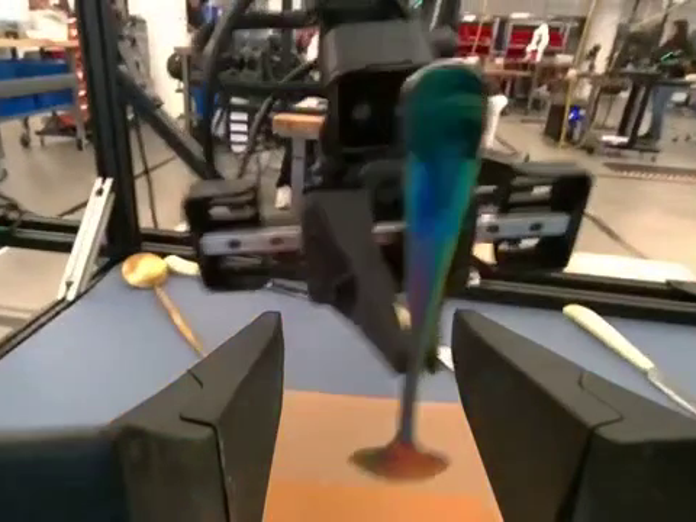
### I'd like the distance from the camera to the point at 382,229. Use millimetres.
203 mm from the camera.

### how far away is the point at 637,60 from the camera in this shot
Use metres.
4.778 m.

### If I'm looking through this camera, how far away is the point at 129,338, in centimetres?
Around 43.6 cm.

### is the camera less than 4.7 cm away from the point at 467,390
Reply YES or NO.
NO.

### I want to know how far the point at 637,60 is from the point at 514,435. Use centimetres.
It comes to 583.6 cm.

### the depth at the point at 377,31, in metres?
0.206 m.

